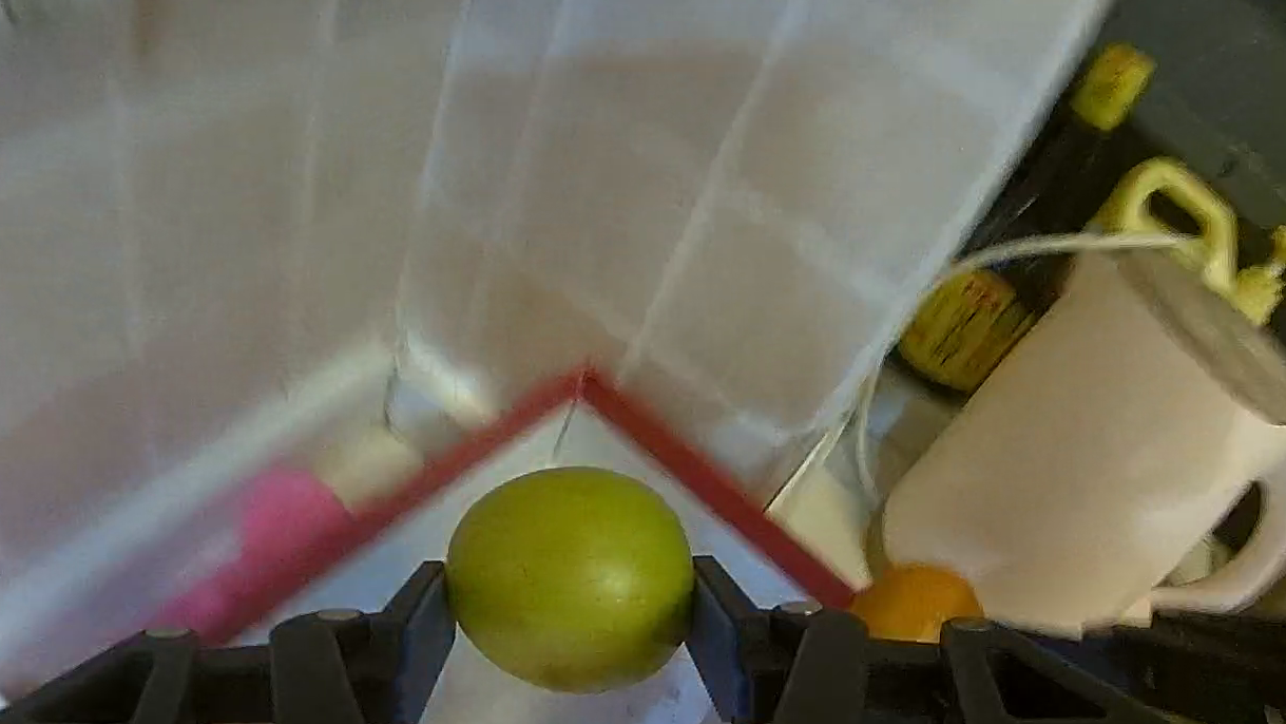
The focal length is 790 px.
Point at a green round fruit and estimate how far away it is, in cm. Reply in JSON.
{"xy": [564, 566], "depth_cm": 13.0}
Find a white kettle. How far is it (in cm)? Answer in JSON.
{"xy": [1139, 408], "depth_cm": 27.9}
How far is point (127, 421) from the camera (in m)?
0.257
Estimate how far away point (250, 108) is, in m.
0.224
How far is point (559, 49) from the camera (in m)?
0.266
